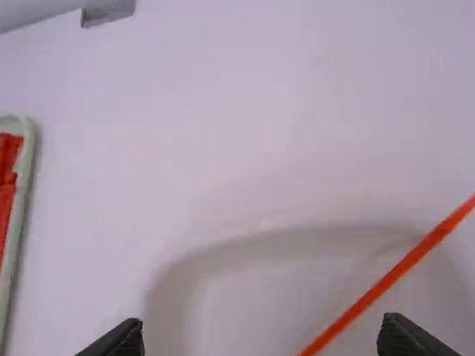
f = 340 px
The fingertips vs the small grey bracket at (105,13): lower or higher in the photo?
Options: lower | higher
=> lower
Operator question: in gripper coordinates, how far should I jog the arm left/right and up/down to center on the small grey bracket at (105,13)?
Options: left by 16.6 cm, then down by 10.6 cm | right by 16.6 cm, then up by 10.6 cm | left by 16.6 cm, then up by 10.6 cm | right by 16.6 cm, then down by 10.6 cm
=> left by 16.6 cm, then up by 10.6 cm
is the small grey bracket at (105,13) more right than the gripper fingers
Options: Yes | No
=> No
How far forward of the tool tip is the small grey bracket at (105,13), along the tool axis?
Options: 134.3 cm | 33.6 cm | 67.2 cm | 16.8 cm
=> 33.6 cm
